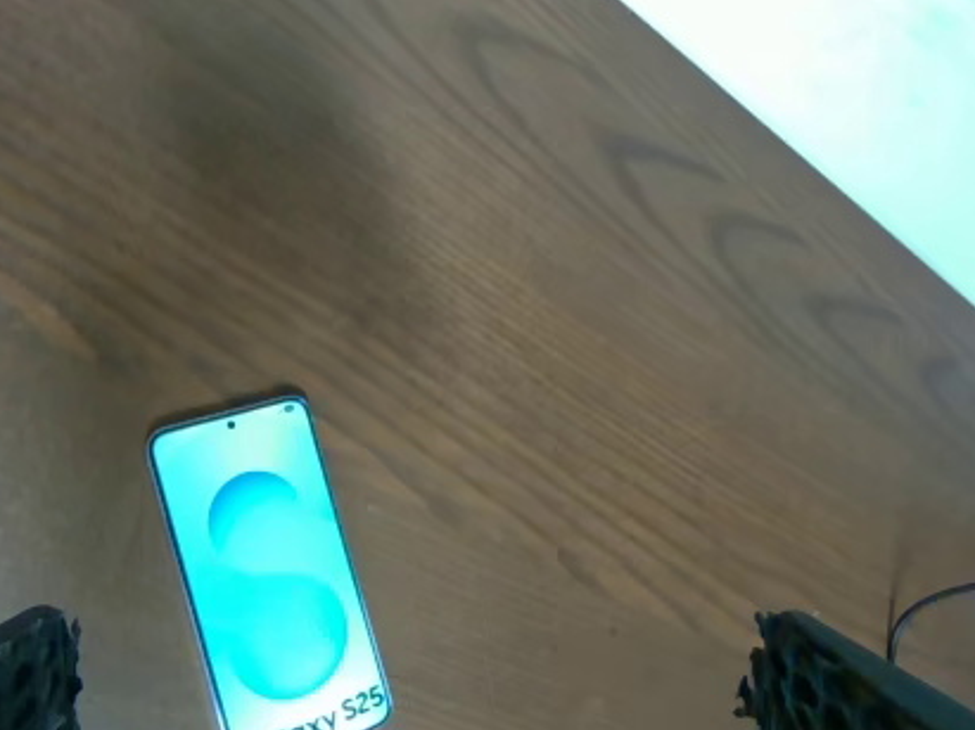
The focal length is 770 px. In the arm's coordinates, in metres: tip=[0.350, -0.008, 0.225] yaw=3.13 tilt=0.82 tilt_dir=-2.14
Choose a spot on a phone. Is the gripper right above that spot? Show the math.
Phone: at (233, 460)
Going straight down, the gripper lands at: (108, 580)
Offset right in the picture: about 0.043 m
Offset up in the picture: about 0.048 m
Picture right, in the arm's axes = (cos(yaw), sin(yaw)) = (cos(3.13), sin(3.13)) = (-1.000, 0.012)
Picture up, in the arm's axes = (-sin(yaw), cos(yaw)) = (-0.012, -1.000)
Move = offset right * picture right + offset up * picture up = 0.043 * (-1.000, 0.012) + 0.048 * (-0.012, -1.000) = (-0.044, -0.047) m
Target = tip + move = (0.350, -0.008) + (-0.044, -0.047) = (0.306, -0.055) m
Length of the move = sqrt((-0.044)^2 + (-0.047)^2) = 0.064 m
Lined up (within 0.02 m)? 0.064 >= 0.02, so no
